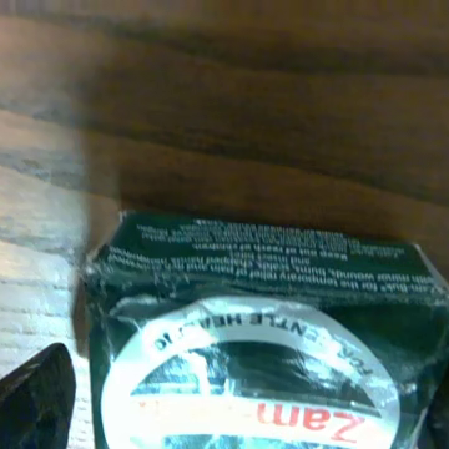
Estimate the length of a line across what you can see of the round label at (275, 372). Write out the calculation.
Physical size ≈ 4.9 cm
Edge pixels: (109, 372), (387, 372)
Size in the image = 387 - 109 = 278 px
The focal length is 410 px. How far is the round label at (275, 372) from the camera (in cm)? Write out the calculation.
Depth = focal length × physical size / size in the image = 410 × 4.9 / 278 = 7.2 cm
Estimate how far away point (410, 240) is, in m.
0.09
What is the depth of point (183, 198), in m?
0.09
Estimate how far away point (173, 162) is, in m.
0.09
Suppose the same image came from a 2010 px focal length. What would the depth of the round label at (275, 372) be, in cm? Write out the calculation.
Depth = focal length × physical size / size in the image = 2010 × 4.9 / 278 = 35.4 cm
